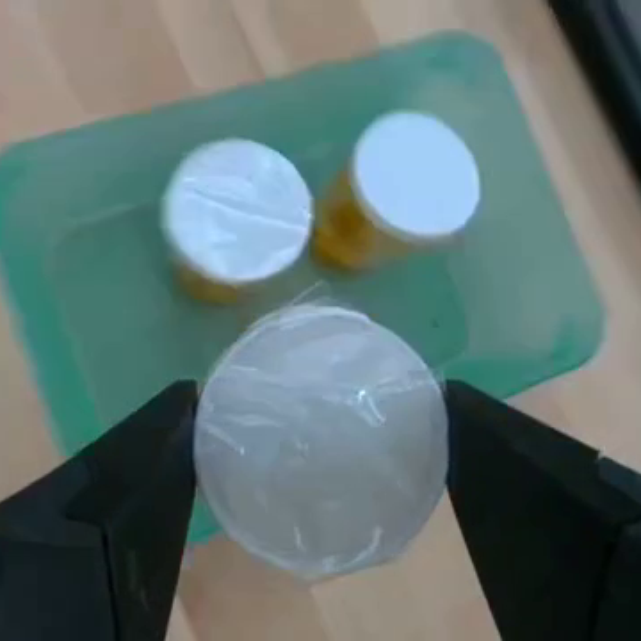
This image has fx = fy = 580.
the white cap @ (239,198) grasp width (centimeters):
4.5
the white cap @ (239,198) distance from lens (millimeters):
177
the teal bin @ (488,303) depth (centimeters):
26.5
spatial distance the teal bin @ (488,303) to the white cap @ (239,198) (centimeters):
14.4
